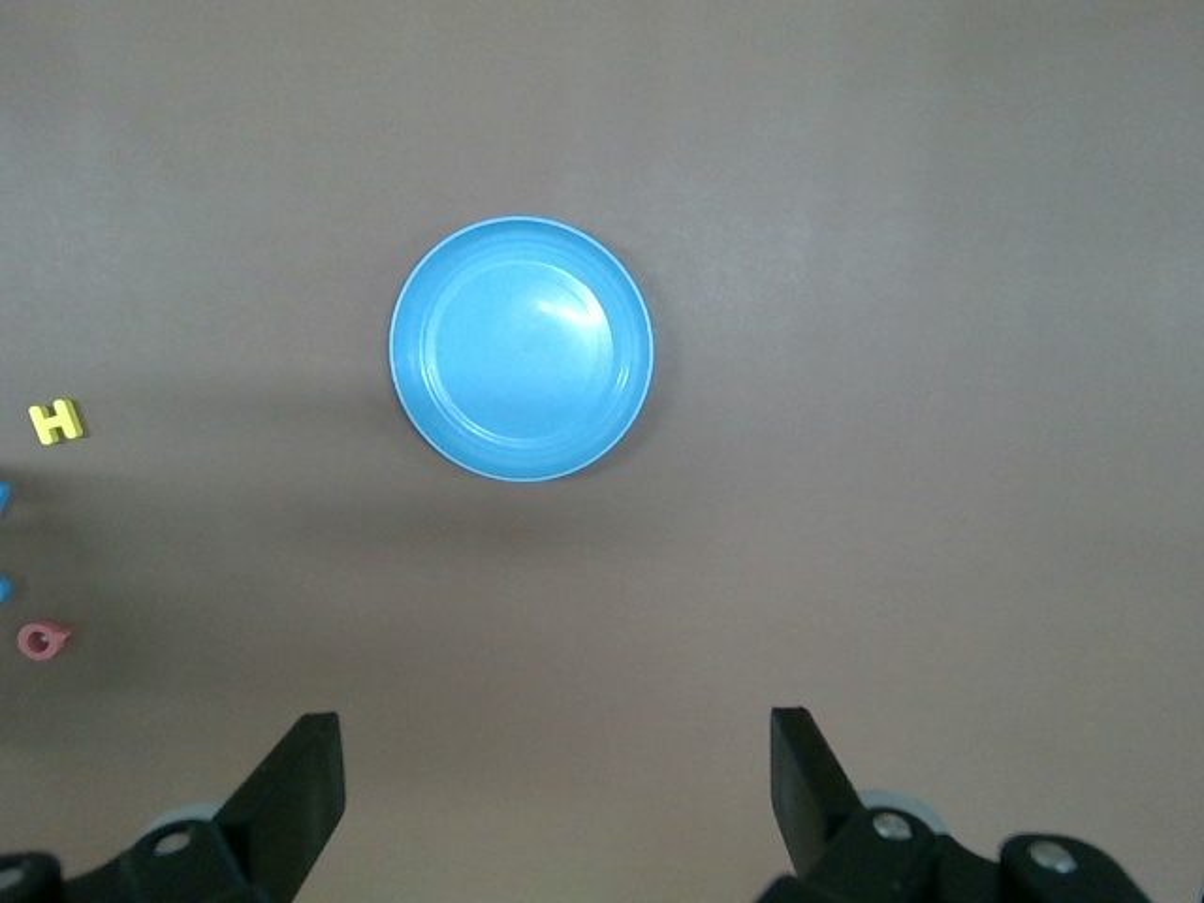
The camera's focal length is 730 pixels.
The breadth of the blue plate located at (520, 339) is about 19.7 cm.
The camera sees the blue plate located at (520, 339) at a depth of 56.1 cm.
